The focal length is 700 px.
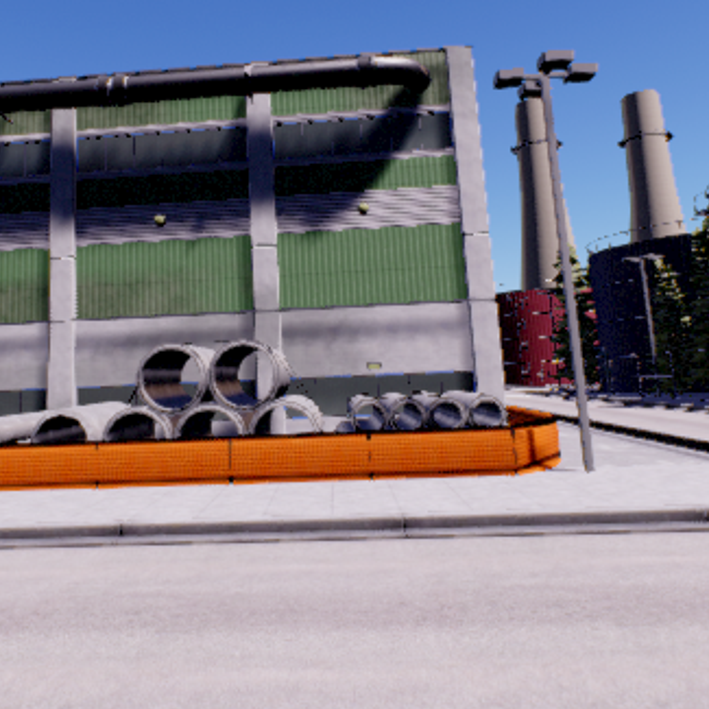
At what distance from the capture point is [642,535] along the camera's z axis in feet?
40.6

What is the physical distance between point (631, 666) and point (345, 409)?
64.2 feet

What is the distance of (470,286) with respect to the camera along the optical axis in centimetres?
2648

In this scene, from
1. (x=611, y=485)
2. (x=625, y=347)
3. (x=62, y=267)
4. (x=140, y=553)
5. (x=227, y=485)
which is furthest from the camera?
(x=625, y=347)

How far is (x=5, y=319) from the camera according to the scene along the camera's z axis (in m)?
26.1

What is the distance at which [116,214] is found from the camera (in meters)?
26.3

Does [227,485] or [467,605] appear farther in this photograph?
[227,485]

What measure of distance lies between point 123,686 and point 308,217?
70.5 ft

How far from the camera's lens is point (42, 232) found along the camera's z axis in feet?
85.9

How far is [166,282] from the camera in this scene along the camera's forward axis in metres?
26.3

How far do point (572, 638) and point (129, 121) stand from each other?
24859 millimetres

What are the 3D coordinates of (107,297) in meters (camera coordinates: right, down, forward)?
(-9.67, -2.27, 26.23)

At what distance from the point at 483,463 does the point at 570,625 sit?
8.91 metres

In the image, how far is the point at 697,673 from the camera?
7126 millimetres

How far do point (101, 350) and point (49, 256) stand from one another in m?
4.35

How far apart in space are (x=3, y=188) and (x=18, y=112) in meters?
3.28

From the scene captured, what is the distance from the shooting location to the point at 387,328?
26568mm

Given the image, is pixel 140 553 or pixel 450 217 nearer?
pixel 140 553

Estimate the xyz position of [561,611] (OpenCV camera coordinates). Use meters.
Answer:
(2.27, 2.82, 8.76)

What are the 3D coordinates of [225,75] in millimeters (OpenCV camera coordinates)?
(-4897, -10613, 24827)

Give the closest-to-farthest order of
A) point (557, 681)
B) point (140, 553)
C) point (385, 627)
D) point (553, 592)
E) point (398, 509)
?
1. point (557, 681)
2. point (385, 627)
3. point (553, 592)
4. point (140, 553)
5. point (398, 509)

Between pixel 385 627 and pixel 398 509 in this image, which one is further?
pixel 398 509

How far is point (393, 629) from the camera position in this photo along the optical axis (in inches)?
324
